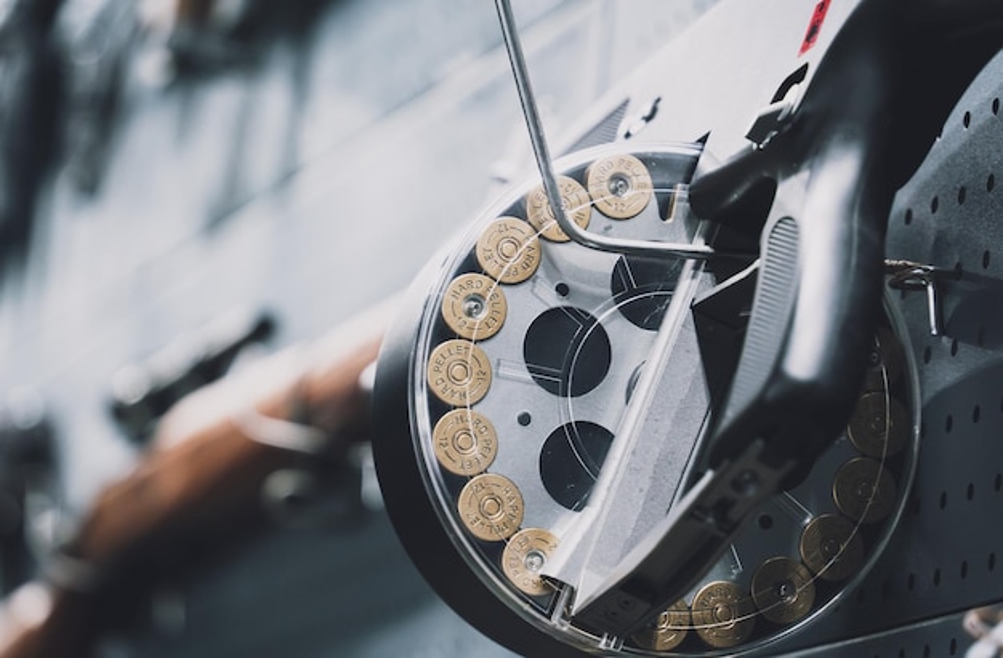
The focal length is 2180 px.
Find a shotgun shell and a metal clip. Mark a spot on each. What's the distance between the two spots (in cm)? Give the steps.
Shotgun shell: at (832, 548), depth ≈ 72.0 cm
Metal clip: at (922, 282), depth ≈ 75.5 cm
Gap in the image plane ≈ 9.6 cm
Depth gap = 75.5 − 72.0 = 3.5 cm
Total distance = √(gap in the image plane² + depth gap²) = √(9.6² + 3.5²) = 10.2 cm
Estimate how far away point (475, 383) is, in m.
0.720
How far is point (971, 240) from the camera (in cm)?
75.1
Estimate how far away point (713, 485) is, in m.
0.617
